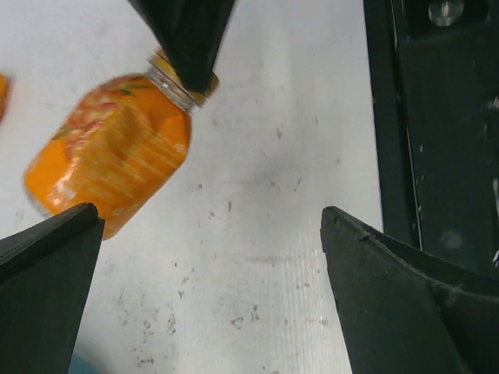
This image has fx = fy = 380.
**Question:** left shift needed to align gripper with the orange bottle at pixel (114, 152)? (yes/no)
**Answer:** Yes.

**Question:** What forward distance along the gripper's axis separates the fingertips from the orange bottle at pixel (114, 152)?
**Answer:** 1.8 inches.

